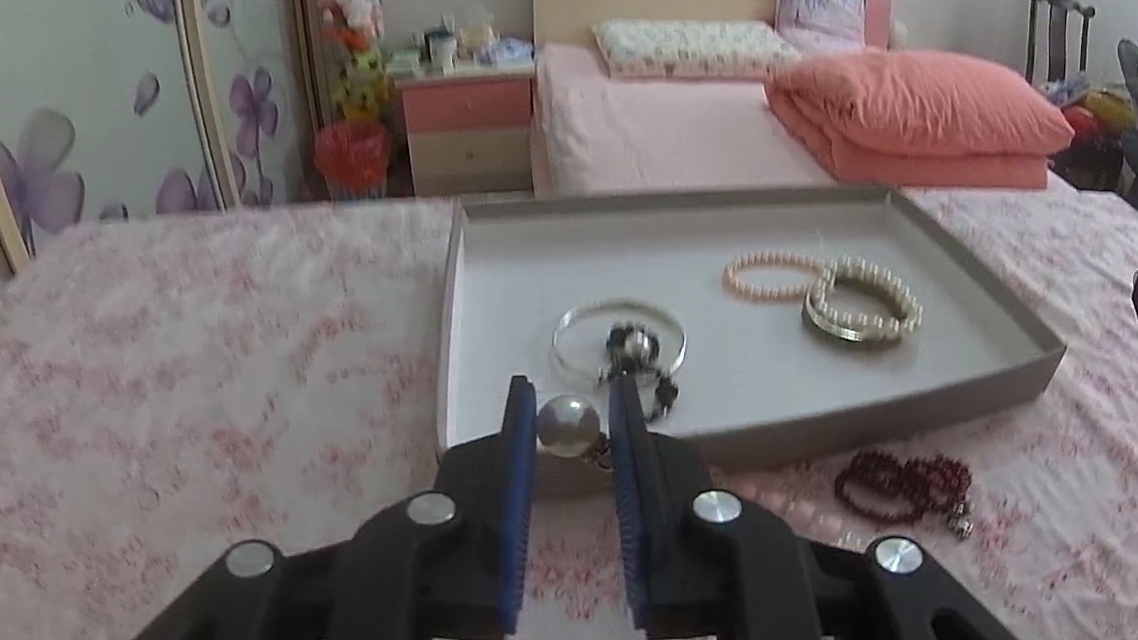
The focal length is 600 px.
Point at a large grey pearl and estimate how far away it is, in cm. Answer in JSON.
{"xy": [567, 420], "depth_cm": 11.8}
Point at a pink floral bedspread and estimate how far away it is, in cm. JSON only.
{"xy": [168, 394], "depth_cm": 26.8}
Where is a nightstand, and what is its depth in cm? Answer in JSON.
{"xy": [470, 122], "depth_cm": 196.5}
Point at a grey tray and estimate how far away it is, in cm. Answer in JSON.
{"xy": [771, 394], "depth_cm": 27.9}
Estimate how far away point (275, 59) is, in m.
1.77
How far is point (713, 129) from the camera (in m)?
1.45
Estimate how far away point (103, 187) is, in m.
0.92
